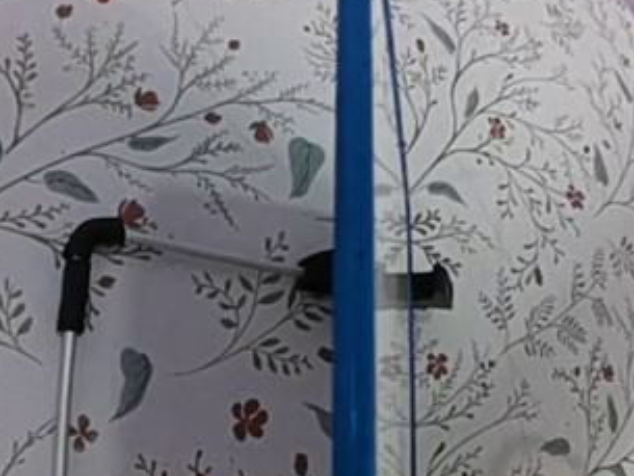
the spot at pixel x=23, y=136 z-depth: 259 millimeters.
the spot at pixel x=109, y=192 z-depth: 271 millimeters.
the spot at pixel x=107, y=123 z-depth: 280 millimeters.
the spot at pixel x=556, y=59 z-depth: 488 millimeters.
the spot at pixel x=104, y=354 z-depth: 249 millimeters.
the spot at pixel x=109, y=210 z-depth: 269 millimeters.
